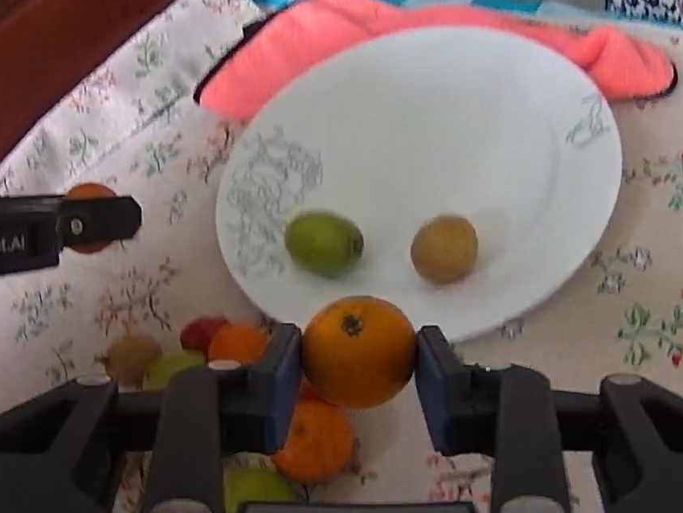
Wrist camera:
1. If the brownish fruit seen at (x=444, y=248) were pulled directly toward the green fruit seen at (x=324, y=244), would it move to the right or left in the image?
left
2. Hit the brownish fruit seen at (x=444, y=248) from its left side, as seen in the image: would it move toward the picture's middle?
no
